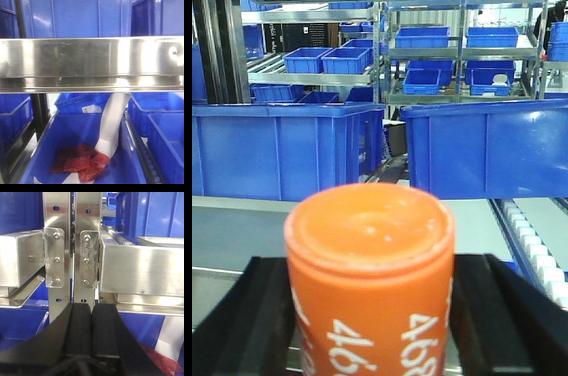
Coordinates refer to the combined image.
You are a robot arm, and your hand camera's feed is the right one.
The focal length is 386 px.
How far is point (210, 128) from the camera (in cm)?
62.8
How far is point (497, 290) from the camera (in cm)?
9.5
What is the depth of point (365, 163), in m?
0.786
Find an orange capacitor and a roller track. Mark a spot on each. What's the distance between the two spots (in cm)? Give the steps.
Orange capacitor: at (370, 236), depth ≈ 9.1 cm
Roller track: at (539, 251), depth ≈ 50.3 cm
Difference in the image plane ≈ 23.7 cm
Depth difference = 50.3 - 9.1 = 41.2 cm
Distance = √(difference in the image plane² + depth difference²) = √(23.7² + 41.2²) = 47.5 cm
